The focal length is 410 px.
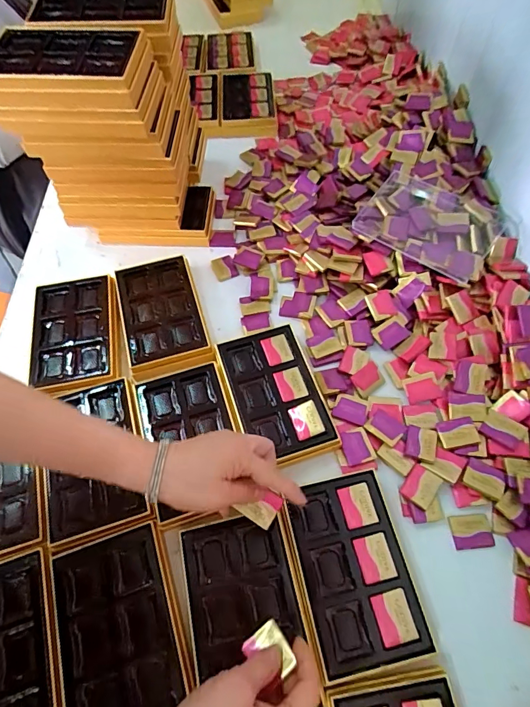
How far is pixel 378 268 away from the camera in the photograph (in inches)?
22.08

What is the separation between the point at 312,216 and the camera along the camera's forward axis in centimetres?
63.1

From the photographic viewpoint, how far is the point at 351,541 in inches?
15.76

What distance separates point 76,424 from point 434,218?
512 millimetres

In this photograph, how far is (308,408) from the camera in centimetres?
46.9

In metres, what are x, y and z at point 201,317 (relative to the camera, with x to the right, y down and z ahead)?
(-0.085, -0.047, 0.553)

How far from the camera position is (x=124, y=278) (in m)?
0.58

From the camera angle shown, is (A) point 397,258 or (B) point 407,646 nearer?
(B) point 407,646

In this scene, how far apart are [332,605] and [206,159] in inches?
27.98

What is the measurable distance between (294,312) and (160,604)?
37.2cm

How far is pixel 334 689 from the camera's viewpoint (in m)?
0.35

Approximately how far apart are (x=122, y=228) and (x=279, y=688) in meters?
0.59

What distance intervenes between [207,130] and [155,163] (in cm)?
31.4

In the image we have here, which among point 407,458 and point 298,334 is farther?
point 298,334

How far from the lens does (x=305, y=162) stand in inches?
27.97

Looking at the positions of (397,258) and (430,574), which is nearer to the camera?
(430,574)

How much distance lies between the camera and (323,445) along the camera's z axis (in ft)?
1.50

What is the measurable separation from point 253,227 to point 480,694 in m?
0.61

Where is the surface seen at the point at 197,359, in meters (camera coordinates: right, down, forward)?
(-0.084, 0.007, 0.517)

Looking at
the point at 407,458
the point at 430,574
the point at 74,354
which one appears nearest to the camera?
the point at 430,574

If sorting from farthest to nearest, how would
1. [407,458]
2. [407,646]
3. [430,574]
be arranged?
[407,458], [430,574], [407,646]

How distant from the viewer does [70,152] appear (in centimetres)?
50.5

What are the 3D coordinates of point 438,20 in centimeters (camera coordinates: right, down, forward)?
(44.0, -84.2, 104.6)
